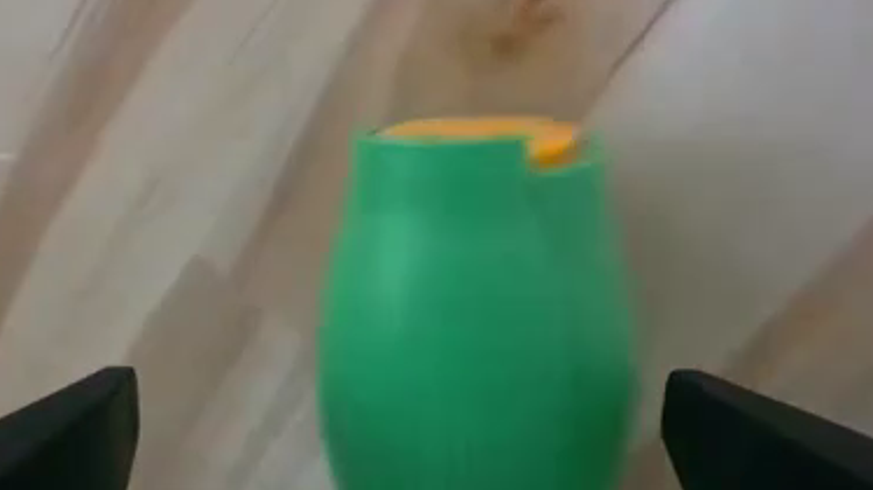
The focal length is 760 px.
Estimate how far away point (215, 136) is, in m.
0.142
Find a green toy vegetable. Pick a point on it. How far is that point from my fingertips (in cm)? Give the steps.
Where the fingertips would meet: pixel (405, 400), depth ≈ 11.0 cm
Green toy vegetable: pixel (482, 402), depth ≈ 9.1 cm
Ahead = object depth - fingertip depth = 9.1 - 11.0 = -1.9 cm
Right of the fingertips ≈ 0.7 cm
Down from the fingertips ≈ -0.3 cm
Distance = √(ahead² + right² + down²) = √((-1.9)² + 0.7² + (-0.3)²) = 2.0 cm
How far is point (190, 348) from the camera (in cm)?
15.5
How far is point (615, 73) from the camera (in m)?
0.126
